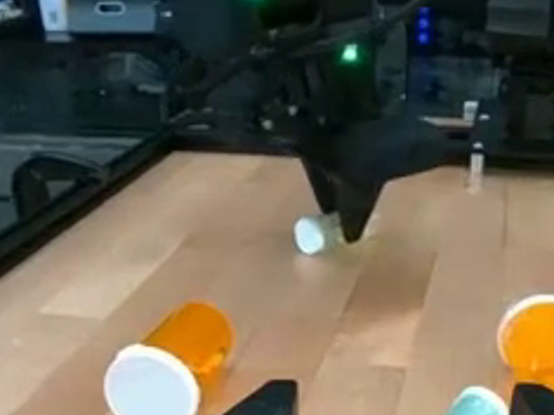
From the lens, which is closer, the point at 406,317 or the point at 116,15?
the point at 406,317

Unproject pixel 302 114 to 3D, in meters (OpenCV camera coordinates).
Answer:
(0.017, -0.056, 0.476)

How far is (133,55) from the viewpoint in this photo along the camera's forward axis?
2251 mm

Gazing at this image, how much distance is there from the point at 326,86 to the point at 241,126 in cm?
5.8

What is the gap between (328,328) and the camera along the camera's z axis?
0.455 meters

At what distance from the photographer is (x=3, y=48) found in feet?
7.059

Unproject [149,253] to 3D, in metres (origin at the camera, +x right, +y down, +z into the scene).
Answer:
(-0.092, 0.035, 0.569)

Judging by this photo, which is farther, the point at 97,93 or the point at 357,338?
the point at 97,93

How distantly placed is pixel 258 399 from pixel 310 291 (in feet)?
1.328

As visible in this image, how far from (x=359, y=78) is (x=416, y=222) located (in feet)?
0.548

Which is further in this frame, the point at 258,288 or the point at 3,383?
the point at 258,288

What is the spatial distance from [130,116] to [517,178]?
9.455 feet

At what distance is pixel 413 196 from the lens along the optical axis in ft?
2.171

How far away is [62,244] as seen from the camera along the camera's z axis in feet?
1.948

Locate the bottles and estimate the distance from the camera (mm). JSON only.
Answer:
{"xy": [166, 361], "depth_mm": 349}

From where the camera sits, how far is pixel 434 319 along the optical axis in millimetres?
458

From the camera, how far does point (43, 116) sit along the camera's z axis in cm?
355.5

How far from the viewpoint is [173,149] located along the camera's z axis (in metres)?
0.817
